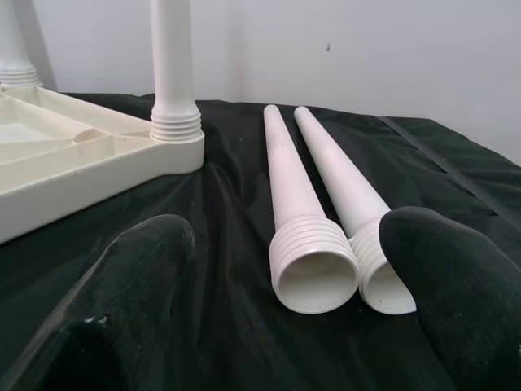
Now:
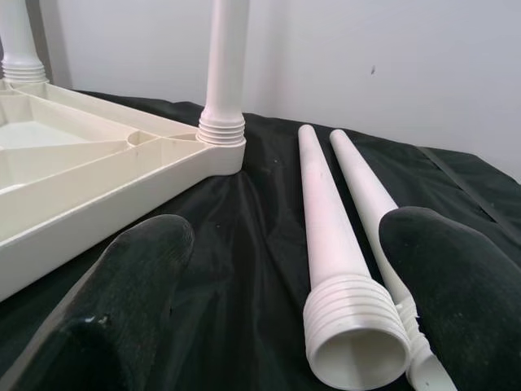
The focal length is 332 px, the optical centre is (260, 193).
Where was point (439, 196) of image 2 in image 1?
[396, 156]
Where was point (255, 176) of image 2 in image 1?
[223, 154]
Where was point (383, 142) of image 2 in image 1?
[344, 114]
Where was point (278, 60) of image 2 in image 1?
[236, 45]
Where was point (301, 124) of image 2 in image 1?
[266, 105]
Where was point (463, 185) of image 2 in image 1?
[419, 145]
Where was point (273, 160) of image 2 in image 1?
[240, 139]
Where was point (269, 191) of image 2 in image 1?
[238, 166]
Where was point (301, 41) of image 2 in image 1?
[257, 24]
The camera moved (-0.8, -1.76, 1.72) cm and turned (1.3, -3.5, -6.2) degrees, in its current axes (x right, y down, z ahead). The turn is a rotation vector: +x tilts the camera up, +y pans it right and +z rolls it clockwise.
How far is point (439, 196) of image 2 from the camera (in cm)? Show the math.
In image 1: (396, 156)
Lens distortion: small
Corrected for the turn = (396, 156) rotated by (-1.3, 3.5, 6.2) degrees = (423, 179)
Shift in y = 179 - 196 = -17 px
Pixels from centre = 179 - 193 = -14 px
Depth = (focal length × move down - pixels from centre × move ahead) / shift = (332 × (-1.76) - (-14) × 1.72) / (-17) = (-584.32 - (-24.08)) / (-17) = -560.24 / (-17) = 33.0 cm
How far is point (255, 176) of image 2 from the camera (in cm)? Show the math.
In image 1: (223, 154)
Lens distortion: small
Corrected for the turn = (223, 154) rotated by (-1.3, 3.5, 6.2) degrees = (247, 159)
Shift in y = 159 - 176 = -17 px
Pixels from centre = 159 - 193 = -34 px
Depth = (focal length × move down - pixels from centre × move ahead) / shift = (332 × (-1.76) - (-34) × 1.72) / (-17) = (-584.32 - (-58.48)) / (-17) = -525.84 / (-17) = 30.9 cm
